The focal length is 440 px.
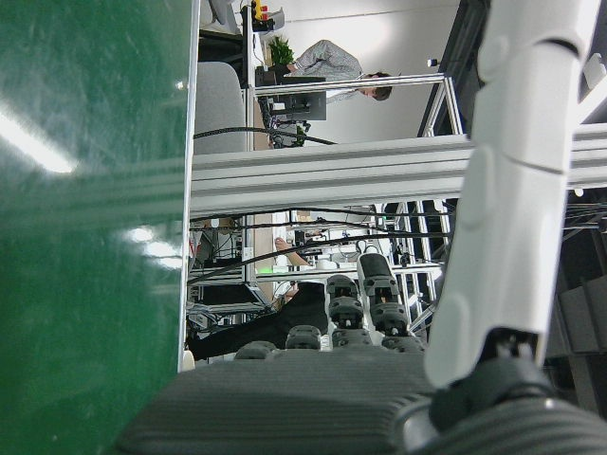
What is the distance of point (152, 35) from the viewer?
0.318m

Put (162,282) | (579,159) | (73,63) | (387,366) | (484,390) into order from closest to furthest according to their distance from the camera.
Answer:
(484,390) → (387,366) → (73,63) → (162,282) → (579,159)

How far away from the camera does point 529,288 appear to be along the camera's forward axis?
0.218ft

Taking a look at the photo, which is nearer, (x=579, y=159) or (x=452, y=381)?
(x=452, y=381)

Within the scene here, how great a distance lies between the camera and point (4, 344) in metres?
0.151

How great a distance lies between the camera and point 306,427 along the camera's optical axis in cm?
7.2

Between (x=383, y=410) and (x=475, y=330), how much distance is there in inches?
0.84

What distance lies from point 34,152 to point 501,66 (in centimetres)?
17.1

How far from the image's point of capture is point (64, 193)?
189mm

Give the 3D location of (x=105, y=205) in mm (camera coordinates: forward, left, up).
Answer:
(224, 101, 13)

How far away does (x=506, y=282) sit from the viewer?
0.219 feet

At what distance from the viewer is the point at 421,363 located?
0.286 feet

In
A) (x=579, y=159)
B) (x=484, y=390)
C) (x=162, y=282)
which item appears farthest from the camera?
(x=579, y=159)

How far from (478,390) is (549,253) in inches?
1.26

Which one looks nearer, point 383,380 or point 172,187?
point 383,380

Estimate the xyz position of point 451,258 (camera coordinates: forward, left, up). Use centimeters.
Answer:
(6.8, -2.3, -0.4)

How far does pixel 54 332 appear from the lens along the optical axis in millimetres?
179

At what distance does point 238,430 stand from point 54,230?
146 millimetres

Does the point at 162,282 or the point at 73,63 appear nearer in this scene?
the point at 73,63

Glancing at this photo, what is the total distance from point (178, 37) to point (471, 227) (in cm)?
41.2

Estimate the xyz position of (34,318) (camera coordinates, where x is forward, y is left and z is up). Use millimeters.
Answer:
(167, 103, -33)

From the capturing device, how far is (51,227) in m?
0.179

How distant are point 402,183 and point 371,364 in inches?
14.83
